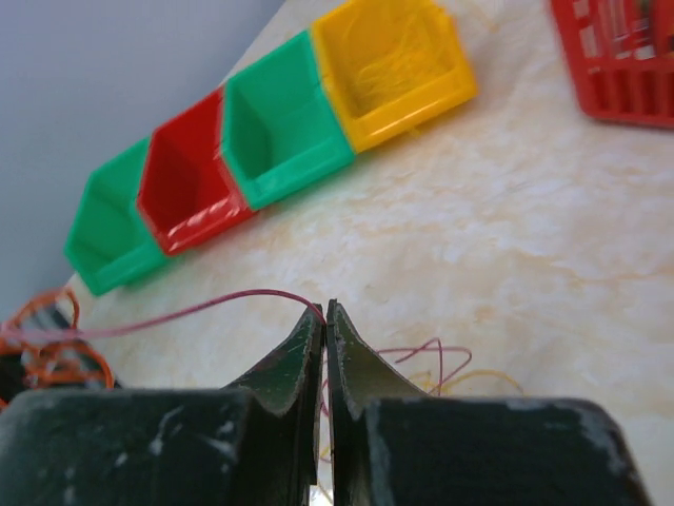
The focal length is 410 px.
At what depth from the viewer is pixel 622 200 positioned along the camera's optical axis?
0.272 metres

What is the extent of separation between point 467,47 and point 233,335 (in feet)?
1.249

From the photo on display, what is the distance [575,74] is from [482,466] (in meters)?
0.321

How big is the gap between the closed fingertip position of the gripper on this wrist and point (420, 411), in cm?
11.6

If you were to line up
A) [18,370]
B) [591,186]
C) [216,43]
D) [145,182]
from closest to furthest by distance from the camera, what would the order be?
[591,186]
[18,370]
[145,182]
[216,43]

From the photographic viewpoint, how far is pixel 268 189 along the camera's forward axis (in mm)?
415

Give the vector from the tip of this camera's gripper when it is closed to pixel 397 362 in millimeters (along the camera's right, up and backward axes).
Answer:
(47, -55, -145)

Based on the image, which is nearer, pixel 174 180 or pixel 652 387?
pixel 652 387

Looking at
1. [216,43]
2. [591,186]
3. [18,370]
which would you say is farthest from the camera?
[216,43]

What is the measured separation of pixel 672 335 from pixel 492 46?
1.055ft

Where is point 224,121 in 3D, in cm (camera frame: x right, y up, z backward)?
(-12.0, 14.4, -44.1)

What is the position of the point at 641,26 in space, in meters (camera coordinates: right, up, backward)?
(0.168, 0.126, -0.225)

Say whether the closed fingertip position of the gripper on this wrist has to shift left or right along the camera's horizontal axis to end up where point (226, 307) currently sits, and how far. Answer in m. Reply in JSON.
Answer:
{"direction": "left", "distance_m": 0.106}

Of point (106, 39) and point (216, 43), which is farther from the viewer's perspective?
point (216, 43)

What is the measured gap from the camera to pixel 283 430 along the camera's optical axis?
4.5 centimetres

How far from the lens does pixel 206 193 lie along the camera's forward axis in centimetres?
54.0

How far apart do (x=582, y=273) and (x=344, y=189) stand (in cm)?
22.8

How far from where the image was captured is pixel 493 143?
1.149 ft

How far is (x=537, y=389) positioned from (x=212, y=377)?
0.269 meters

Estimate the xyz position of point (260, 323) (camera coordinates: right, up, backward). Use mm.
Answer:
(-70, -61, -379)

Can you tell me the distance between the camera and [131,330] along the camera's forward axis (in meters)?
0.471

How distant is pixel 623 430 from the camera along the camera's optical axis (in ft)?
0.695

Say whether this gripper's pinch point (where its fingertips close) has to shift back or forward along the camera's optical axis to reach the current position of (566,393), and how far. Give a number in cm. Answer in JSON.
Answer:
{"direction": "forward", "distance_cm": 8.4}

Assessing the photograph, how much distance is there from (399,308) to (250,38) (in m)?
0.700

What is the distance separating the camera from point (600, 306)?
24.7 cm

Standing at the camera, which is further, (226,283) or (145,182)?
(145,182)

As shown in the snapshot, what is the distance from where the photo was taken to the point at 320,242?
0.394 meters
